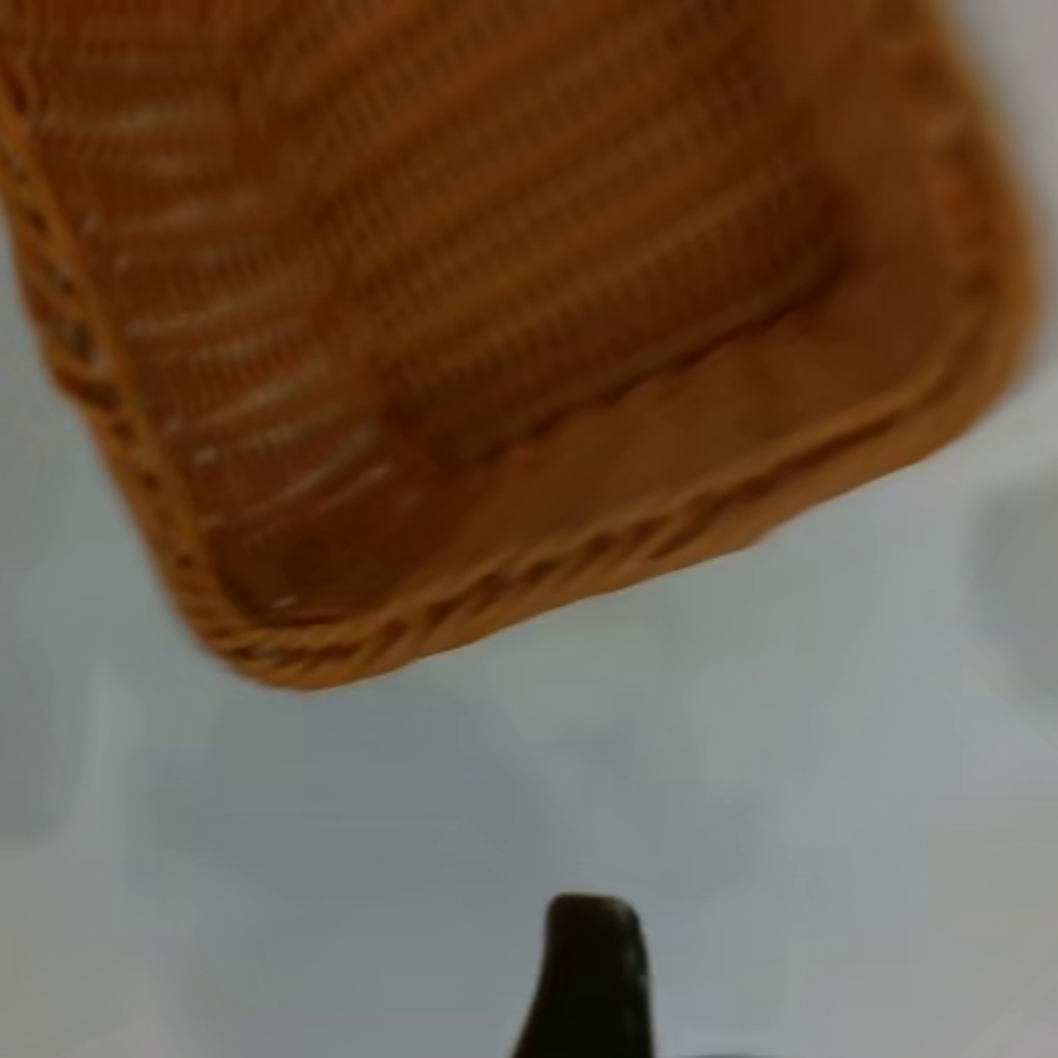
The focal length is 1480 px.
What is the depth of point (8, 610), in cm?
47.5
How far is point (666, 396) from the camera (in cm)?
36.8
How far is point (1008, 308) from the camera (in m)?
0.26
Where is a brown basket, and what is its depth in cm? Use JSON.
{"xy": [461, 318], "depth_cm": 39.0}
